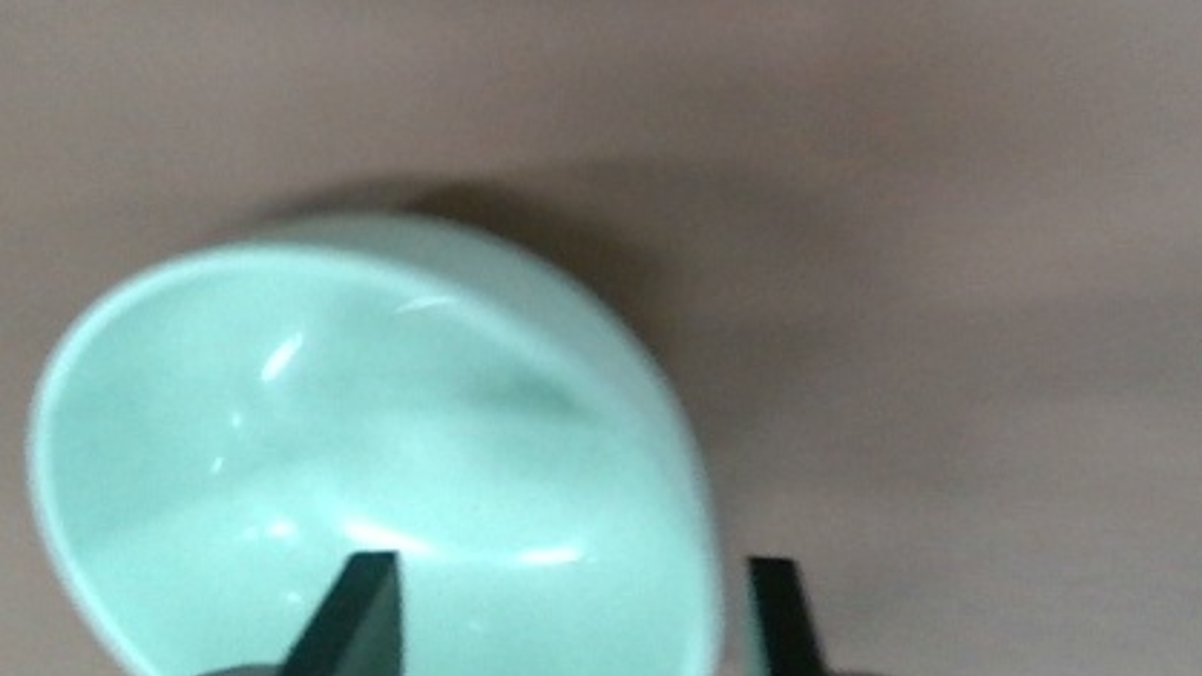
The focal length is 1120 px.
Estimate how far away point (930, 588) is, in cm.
24.9
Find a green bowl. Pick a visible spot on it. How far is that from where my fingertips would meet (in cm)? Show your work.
Where the fingertips would meet: at (578, 614), depth: about 16.4 cm
Green bowl: at (294, 398), depth: about 24.7 cm
Forward = object depth - fingertip depth = 24.7 - 16.4 = 8.3 cm
Right of the fingertips: about -6.8 cm
Down from the fingertips: about -1.8 cm
Distance = sqrt(forward^2 + right^2 + down^2) = sqrt(8.3^2 + (-6.8)^2 + (-1.8)^2) = 10.9 cm
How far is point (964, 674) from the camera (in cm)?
25.8
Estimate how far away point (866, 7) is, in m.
0.197
